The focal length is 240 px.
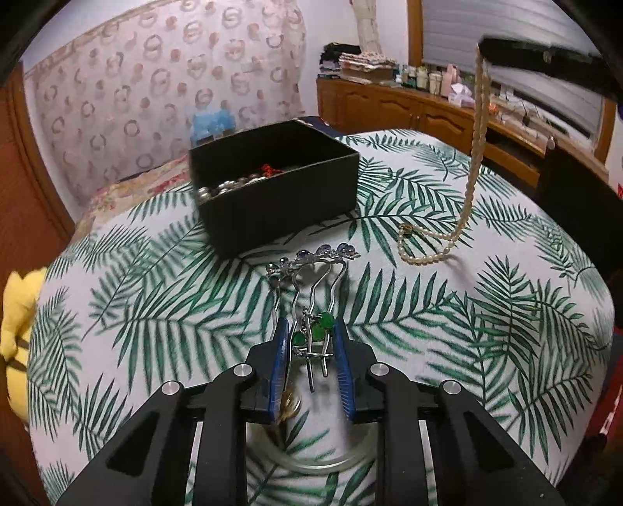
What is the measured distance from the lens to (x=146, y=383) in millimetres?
116

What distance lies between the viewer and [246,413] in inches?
2.47

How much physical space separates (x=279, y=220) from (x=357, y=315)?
9.1 centimetres

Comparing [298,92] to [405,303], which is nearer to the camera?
[405,303]

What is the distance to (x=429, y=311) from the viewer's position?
5.68 inches

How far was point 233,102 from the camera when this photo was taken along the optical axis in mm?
1559

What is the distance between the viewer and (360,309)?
0.490 feet

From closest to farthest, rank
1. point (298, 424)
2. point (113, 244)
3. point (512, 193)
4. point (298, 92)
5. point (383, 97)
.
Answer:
point (298, 424) < point (113, 244) < point (512, 193) < point (383, 97) < point (298, 92)

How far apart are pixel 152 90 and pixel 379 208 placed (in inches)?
79.28

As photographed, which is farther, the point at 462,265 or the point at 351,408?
the point at 462,265

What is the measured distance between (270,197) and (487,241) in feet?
0.652

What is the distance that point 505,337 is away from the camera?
0.404 ft

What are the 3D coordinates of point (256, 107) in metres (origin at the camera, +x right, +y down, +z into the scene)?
(-0.465, -1.323, 1.655)

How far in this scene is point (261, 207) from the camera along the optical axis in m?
0.163

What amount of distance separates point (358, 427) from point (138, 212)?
0.324m

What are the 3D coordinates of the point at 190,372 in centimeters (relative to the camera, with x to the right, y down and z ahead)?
(-7.4, 6.6, 12.3)

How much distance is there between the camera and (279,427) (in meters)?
0.104
